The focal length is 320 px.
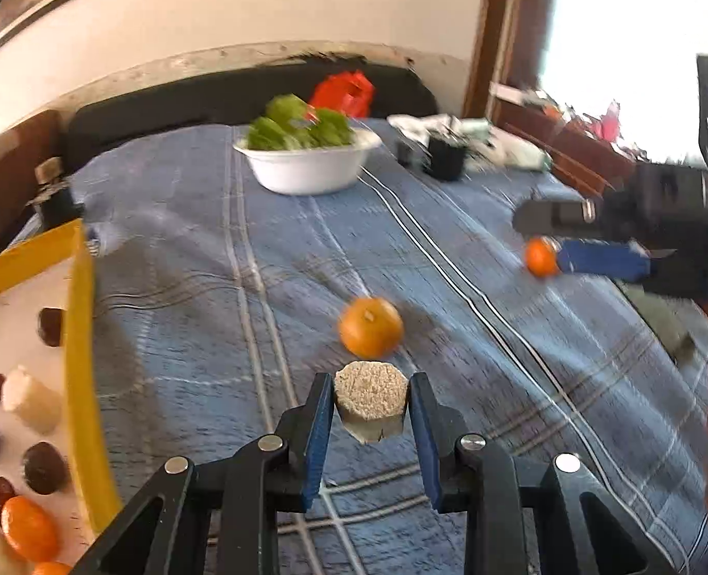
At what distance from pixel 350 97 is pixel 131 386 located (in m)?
0.996

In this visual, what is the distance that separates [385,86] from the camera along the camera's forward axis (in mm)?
1279

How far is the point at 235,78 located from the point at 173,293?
1385 millimetres

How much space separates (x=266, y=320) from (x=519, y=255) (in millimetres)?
228

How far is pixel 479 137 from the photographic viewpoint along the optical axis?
1.583 feet

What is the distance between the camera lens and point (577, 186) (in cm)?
85.7

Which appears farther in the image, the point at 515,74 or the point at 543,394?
the point at 515,74

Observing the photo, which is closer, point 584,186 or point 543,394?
point 543,394

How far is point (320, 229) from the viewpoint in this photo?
0.267 m

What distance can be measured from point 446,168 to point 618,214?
325 millimetres

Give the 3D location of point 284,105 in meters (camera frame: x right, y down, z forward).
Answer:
(-0.075, -0.192, 0.291)

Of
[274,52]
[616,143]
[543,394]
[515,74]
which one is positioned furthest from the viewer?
[274,52]

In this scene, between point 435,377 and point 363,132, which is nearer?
point 435,377

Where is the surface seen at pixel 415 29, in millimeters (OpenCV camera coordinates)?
(305, -1405, 1274)

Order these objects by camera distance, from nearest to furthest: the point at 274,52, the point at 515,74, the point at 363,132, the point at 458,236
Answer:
the point at 458,236 < the point at 363,132 < the point at 515,74 < the point at 274,52

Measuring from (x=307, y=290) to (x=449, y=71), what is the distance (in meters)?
1.848

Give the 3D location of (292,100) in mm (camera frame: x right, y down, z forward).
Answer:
(-68, -199, 291)

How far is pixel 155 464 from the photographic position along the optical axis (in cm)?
11.3

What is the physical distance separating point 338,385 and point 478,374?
0.097 meters

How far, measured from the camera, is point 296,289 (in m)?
0.210

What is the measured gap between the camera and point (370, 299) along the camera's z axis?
17.5 cm

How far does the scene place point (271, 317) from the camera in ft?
0.626

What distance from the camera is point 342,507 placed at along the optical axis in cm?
11.2
